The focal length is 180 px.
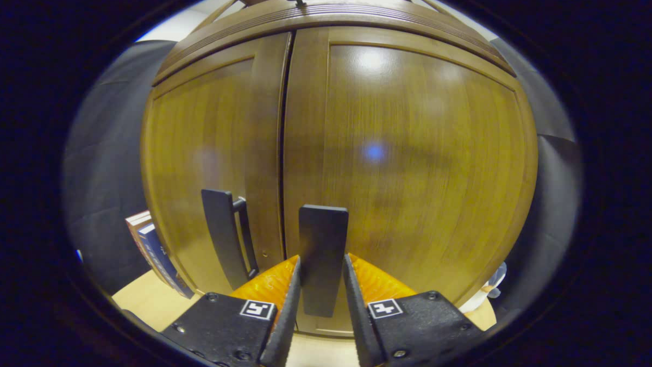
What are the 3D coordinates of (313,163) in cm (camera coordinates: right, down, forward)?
(-1.0, -1.8, 13.5)

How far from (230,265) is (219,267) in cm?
9.5

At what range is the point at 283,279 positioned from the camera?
0.327 ft

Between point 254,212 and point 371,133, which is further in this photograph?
point 254,212

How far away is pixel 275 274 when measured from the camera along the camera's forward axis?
10.5 centimetres

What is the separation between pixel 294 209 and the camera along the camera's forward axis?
0.15 m

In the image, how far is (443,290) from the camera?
0.15 m

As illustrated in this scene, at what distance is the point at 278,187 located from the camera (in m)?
0.14

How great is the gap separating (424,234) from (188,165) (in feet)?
0.86

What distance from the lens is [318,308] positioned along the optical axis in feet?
0.44

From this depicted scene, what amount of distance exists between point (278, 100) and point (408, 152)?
115mm

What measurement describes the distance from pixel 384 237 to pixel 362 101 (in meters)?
0.13

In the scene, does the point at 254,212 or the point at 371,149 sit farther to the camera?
the point at 254,212

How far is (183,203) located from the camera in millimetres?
168

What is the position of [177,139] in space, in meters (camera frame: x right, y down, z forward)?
(-0.179, -0.063, 0.147)

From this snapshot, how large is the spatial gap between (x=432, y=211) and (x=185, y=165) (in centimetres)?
26.4

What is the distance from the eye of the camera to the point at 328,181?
13.7cm

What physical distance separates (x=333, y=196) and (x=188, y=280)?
39.2cm

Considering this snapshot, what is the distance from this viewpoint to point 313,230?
4.67 inches

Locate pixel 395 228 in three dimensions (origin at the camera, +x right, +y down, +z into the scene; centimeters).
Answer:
(6.1, 4.5, 14.0)
